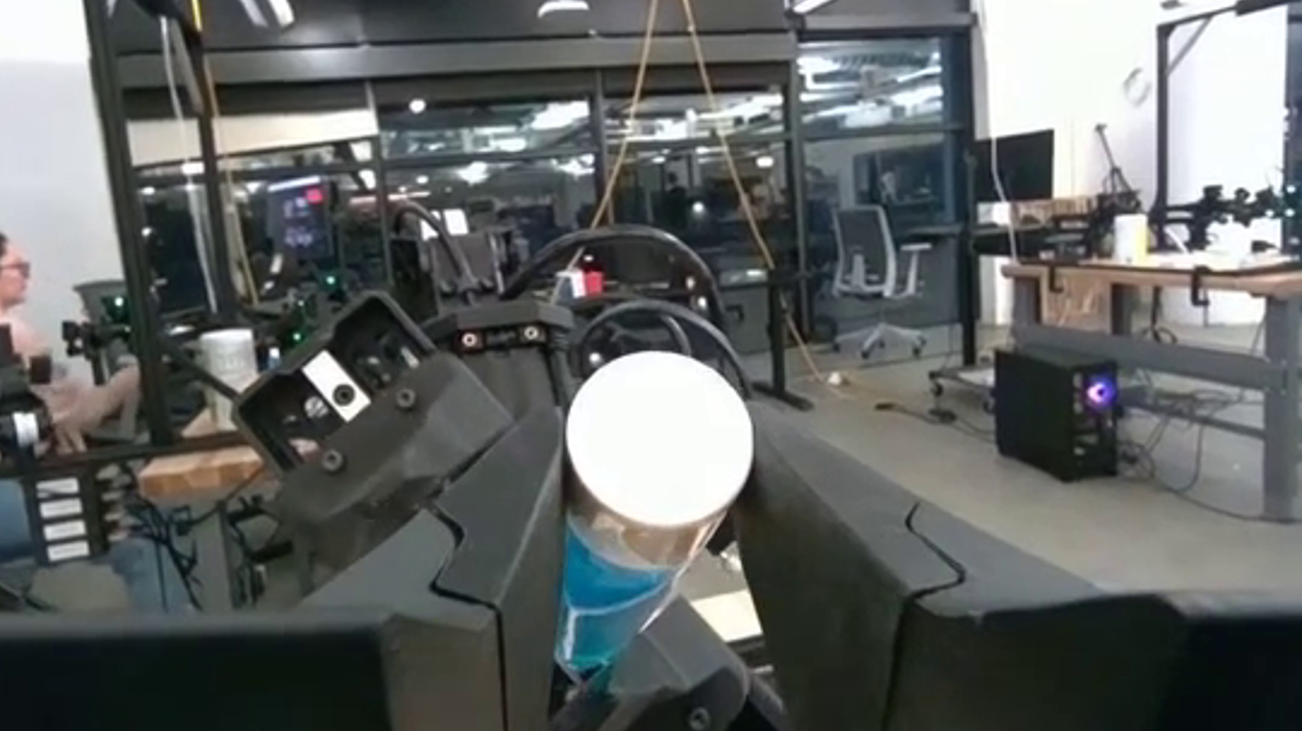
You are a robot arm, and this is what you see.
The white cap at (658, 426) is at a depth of 0.095m.
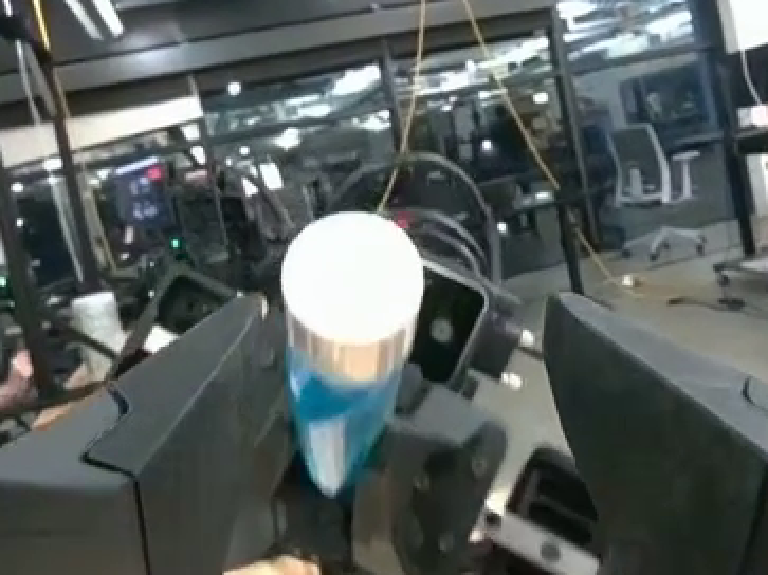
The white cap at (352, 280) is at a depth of 0.108m.
